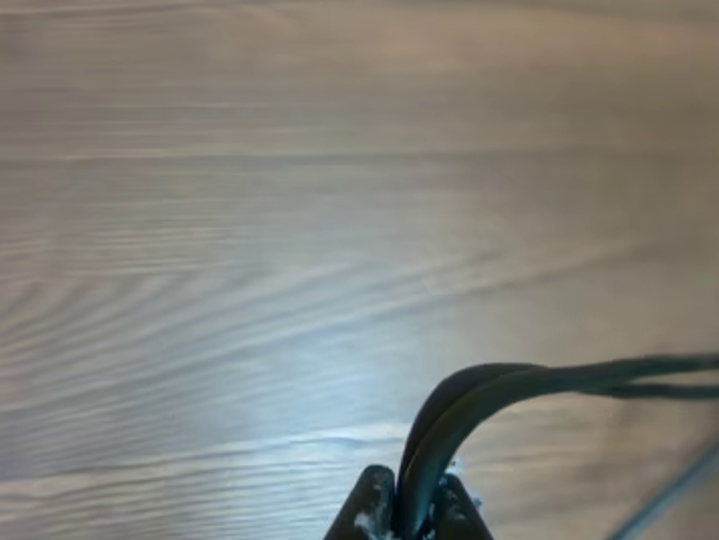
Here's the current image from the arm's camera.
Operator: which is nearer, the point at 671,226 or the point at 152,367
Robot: point at 152,367
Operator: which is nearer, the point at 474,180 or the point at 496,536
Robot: point at 496,536
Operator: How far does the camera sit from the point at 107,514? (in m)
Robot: 0.409
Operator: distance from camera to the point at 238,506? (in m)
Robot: 0.425
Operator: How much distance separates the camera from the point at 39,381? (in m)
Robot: 0.426
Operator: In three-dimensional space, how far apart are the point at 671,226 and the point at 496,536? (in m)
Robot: 0.322
